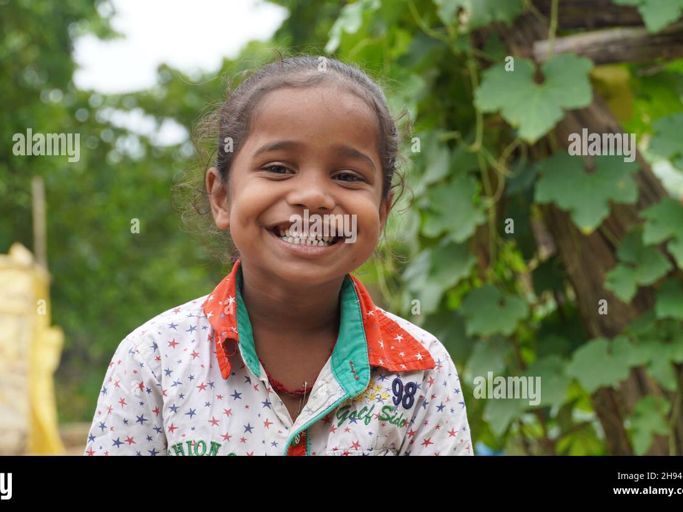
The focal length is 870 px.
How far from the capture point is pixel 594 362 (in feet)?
7.62

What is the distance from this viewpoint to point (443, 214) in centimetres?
243

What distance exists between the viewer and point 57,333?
22.6ft

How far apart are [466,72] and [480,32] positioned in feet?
0.39

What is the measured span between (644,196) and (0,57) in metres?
8.70

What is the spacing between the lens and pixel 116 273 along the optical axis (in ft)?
37.5

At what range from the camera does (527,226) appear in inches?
103

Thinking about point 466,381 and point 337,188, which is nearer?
point 337,188

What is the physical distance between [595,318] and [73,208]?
9454 millimetres

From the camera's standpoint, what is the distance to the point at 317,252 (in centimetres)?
130

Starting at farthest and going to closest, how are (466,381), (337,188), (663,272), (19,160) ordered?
(19,160) → (466,381) → (663,272) → (337,188)

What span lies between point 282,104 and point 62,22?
941cm

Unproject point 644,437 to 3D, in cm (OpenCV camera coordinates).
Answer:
(80, 48, 231)

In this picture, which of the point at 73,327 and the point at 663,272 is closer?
the point at 663,272

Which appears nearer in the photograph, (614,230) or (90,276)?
(614,230)

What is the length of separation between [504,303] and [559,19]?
31.9 inches

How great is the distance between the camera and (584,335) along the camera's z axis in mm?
2588

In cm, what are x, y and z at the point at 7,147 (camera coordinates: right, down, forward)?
(-382, -124, 991)

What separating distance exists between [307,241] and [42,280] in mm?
5810

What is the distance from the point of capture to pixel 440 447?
1.36 meters

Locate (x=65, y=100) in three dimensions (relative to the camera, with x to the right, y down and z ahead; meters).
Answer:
(-3.52, -1.99, 11.08)

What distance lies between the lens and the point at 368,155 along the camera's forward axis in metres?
1.35

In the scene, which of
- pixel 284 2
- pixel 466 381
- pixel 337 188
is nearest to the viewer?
pixel 337 188
